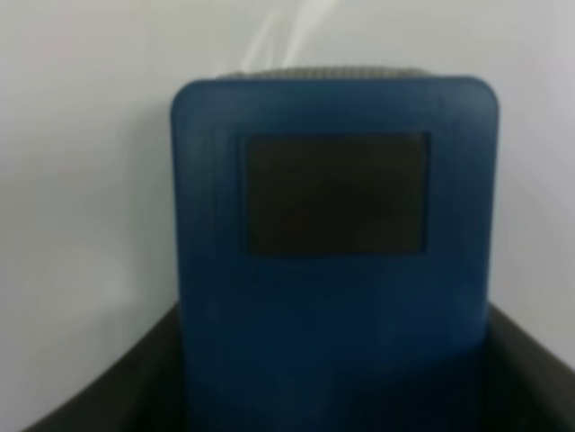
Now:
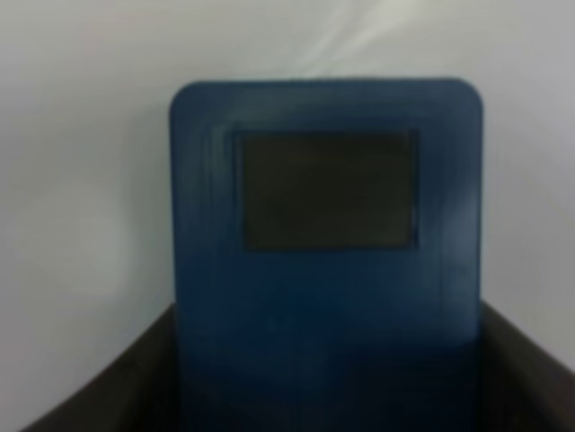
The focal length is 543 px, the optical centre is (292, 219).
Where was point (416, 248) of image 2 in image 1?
moved
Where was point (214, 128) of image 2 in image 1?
moved
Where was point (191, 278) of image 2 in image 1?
moved
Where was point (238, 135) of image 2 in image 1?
moved
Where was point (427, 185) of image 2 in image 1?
moved
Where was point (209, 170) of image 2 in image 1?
moved
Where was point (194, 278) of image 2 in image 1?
moved
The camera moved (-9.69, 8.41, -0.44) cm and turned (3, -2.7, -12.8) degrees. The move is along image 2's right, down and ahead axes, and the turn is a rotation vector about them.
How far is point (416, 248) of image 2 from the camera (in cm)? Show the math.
Match in image 1: it moved, so can't triangulate
Depth by eye ≈ 8.9 cm
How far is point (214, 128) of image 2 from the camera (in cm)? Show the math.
Match in image 1: it moved, so can't triangulate
Depth by eye ≈ 8.5 cm
